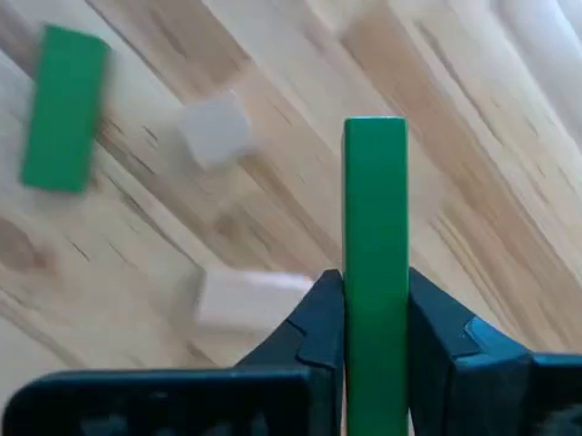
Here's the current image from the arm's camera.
How far from the camera would you say the green bar at <374, 206> is? By my estimate, the green bar at <374, 206> is 3.2 inches from the camera.
For this image, determine the depth of pixel <530, 63>. From the lens, pixel <530, 63> is about 9.5 inches away.
Pixel <346, 402> and pixel <497, 302>: which one is nearer to the camera? In this photo, of pixel <346, 402> and pixel <497, 302>, the one closer to the camera is pixel <346, 402>.
Quick one: depth of pixel <404, 275>? From where the picture was taken, pixel <404, 275> is about 3.2 inches away.
